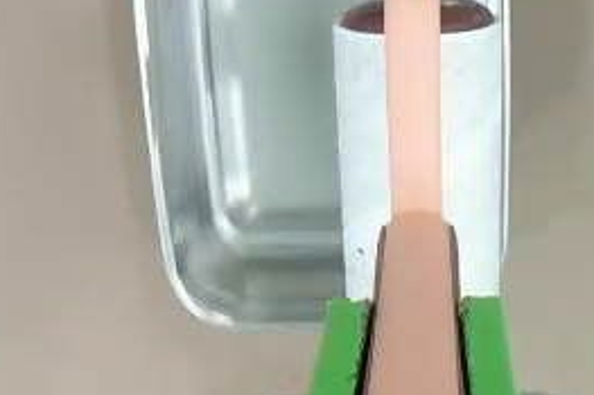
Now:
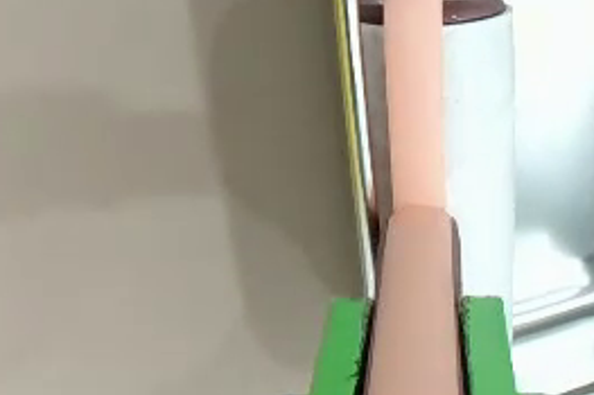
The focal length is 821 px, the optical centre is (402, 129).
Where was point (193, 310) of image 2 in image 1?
[88, 180]
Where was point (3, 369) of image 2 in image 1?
out of view
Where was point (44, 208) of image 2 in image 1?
out of view
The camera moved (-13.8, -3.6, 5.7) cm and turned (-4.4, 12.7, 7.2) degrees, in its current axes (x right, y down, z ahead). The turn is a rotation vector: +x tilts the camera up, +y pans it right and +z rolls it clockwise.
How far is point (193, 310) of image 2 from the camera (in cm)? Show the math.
Match in image 1: (88, 180)
Lens distortion: too large to triangulate
Estimated depth ≈ 24.2 cm
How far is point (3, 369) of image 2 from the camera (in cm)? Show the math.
Match in image 1: out of view, so can't triangulate
Estimated depth ≈ 22.6 cm
